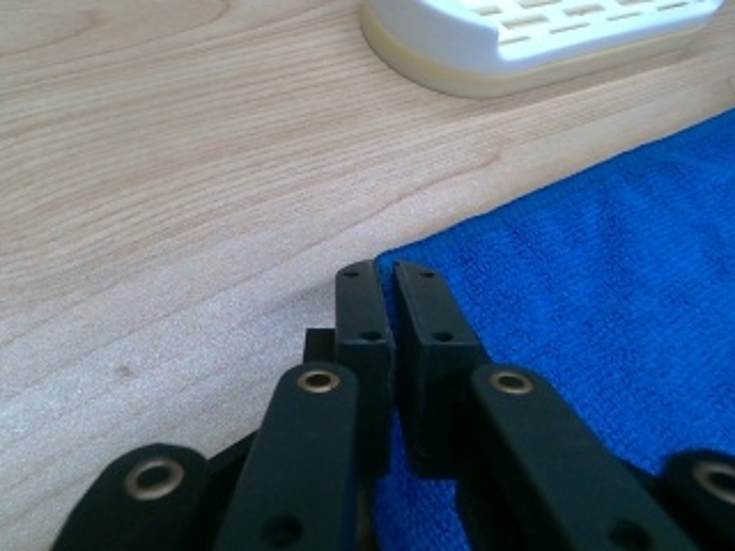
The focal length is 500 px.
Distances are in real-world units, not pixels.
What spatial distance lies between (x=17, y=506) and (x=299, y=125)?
0.113 meters

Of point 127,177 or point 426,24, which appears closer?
point 127,177

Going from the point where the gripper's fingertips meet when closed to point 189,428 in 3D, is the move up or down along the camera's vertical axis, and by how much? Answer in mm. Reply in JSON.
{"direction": "down", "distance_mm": 22}

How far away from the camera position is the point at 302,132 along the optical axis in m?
0.144

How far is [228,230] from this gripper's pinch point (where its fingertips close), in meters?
0.041

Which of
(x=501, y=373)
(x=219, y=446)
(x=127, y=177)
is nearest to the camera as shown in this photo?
(x=501, y=373)

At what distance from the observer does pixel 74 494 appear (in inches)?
3.32

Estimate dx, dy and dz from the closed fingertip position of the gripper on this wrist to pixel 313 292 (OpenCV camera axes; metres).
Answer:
(-0.015, -0.004, 0.003)

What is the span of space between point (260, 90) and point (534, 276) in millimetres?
95

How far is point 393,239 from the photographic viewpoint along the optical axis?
131 millimetres

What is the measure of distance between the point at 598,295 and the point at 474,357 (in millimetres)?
74

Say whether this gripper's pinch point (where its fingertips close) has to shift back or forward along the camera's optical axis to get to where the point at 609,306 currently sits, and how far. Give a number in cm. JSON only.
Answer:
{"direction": "forward", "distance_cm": 2.1}

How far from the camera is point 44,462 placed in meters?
0.085

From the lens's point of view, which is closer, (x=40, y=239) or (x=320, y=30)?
(x=40, y=239)

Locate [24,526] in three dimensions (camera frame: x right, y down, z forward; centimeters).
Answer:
(-5.8, 4.3, 8.0)

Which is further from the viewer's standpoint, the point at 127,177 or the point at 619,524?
the point at 127,177

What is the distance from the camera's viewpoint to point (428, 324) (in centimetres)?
8.1

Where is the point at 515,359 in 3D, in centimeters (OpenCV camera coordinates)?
(2.9, 1.7, 10.2)

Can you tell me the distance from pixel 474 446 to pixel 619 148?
14.3 centimetres

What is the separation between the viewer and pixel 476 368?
76 millimetres

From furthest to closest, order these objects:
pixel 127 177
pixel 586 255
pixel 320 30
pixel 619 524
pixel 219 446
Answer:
pixel 320 30 > pixel 586 255 > pixel 127 177 > pixel 219 446 > pixel 619 524

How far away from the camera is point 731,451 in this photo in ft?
0.334

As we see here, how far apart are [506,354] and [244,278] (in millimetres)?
60

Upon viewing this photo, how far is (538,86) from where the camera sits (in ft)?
0.596

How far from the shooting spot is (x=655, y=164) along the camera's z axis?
171 millimetres

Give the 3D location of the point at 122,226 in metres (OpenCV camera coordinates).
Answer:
(-0.058, -0.012, 0.113)

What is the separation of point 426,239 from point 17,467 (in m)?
0.097
